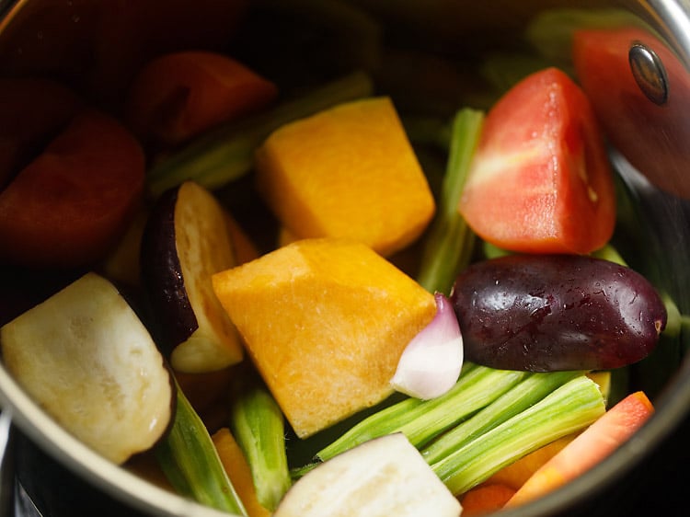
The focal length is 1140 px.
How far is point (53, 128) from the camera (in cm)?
28.4
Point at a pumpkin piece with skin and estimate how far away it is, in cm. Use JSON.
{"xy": [325, 325], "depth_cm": 26.7}
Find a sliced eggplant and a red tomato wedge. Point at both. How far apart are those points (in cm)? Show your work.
Sliced eggplant: at (189, 279), depth ≈ 26.6 cm
Red tomato wedge: at (541, 171), depth ≈ 27.6 cm
Gap across the image ≈ 8.8 cm
Depth gap = 27.6 − 26.6 = 1.0 cm
Total distance = √(gap across the image² + depth gap²) = √(8.8² + 1.0²) = 8.9 cm
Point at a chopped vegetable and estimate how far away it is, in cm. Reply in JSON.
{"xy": [247, 137], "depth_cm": 30.3}
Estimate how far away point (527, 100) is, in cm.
29.0
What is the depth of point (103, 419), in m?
0.24
